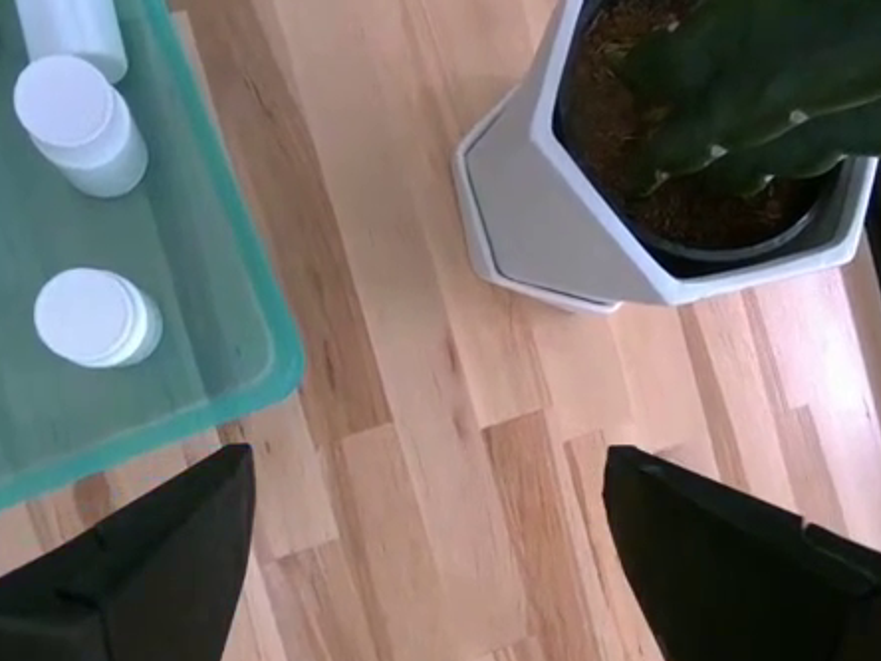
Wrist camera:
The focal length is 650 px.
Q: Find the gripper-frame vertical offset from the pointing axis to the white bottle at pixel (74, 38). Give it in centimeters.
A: Shift 8.8 centimeters up.
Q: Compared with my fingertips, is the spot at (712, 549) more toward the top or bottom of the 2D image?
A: The spot at (712, 549) is closer to the bottom edge than the fingertips.
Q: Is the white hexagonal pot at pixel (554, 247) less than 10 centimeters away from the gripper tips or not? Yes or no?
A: no
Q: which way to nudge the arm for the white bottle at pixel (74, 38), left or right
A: For the white bottle at pixel (74, 38), it's left.
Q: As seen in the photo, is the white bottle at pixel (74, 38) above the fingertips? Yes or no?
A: Yes.
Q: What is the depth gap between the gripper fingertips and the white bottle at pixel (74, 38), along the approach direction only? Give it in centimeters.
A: Close to 20.9 centimeters.
